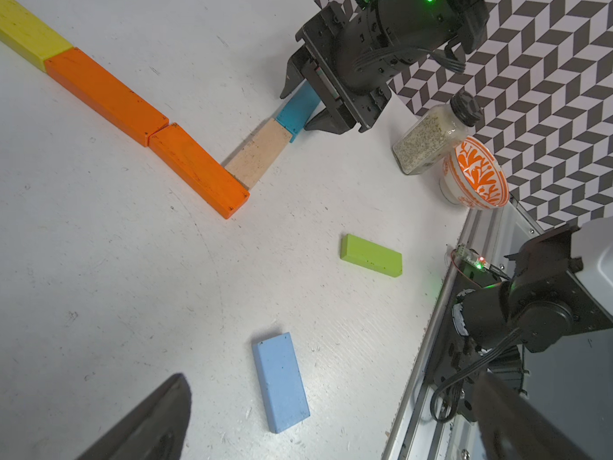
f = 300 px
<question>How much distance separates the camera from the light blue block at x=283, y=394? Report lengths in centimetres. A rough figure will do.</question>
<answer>Approximately 22 cm.</answer>
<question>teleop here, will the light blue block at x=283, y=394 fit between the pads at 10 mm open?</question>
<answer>No.</answer>
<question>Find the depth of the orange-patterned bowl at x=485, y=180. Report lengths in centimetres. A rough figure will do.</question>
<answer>Around 46 cm.</answer>
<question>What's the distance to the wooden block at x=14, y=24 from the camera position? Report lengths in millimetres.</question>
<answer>Looks like 227 mm.</answer>
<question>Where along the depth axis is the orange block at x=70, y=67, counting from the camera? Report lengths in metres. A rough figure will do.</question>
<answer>Roughly 0.24 m.</answer>
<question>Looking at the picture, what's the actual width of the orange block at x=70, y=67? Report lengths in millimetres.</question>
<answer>I'd put it at 30 mm.</answer>
